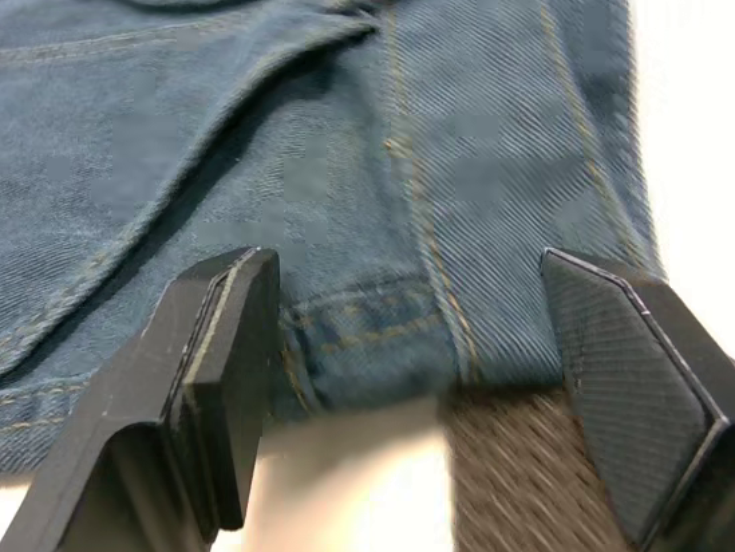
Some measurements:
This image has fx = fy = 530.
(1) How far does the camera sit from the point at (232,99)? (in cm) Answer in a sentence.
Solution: The point at (232,99) has a depth from the camera of 13 cm.
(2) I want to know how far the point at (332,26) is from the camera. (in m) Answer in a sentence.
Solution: The distance from the camera to the point at (332,26) is 0.14 m.
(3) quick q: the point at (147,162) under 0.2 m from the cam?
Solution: yes
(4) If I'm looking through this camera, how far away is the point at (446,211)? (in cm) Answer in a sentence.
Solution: The distance between the lens and the point at (446,211) is 11 cm.
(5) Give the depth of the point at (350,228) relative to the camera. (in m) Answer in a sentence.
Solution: The point at (350,228) has a depth from the camera of 0.11 m.
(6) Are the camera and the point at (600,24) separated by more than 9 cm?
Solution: yes
